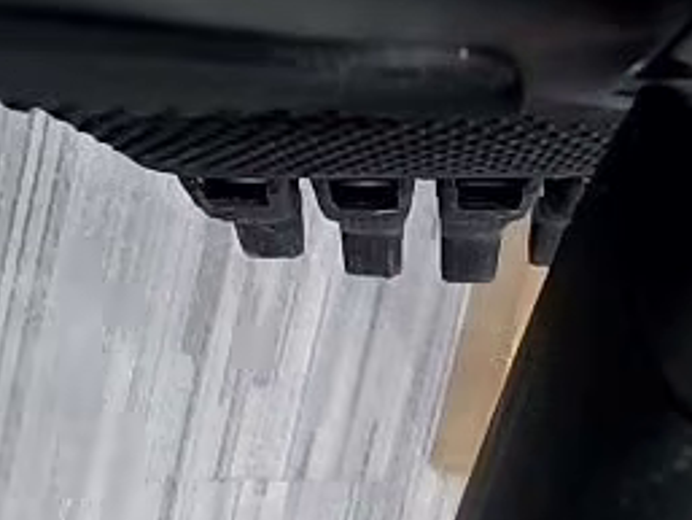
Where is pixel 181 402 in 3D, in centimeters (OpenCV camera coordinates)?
(-16.1, 14.4, 83.1)

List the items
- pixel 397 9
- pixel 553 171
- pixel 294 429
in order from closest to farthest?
pixel 397 9 → pixel 553 171 → pixel 294 429

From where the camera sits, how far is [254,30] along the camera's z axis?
0.063m

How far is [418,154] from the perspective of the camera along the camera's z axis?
10.3 centimetres

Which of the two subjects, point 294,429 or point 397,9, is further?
point 294,429

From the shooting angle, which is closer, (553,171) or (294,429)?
(553,171)

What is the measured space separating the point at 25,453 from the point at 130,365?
0.114 m

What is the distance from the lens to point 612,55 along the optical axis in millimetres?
62

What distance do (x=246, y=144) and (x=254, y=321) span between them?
0.783 m

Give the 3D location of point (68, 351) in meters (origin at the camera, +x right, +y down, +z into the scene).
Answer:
(-0.237, 0.082, 0.741)

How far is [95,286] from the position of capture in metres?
0.748

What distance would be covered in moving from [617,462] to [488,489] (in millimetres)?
19

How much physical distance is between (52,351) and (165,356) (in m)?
0.109

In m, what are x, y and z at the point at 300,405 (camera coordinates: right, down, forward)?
(-0.051, 0.169, 0.946)

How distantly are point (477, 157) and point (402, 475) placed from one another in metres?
1.058

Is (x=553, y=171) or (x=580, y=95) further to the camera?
(x=553, y=171)

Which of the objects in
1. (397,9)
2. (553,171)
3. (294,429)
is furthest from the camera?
(294,429)

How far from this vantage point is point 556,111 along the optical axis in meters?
0.074

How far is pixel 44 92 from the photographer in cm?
7.5

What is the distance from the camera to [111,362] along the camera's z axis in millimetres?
772

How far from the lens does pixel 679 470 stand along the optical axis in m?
0.066

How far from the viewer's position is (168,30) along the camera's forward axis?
6.4 centimetres
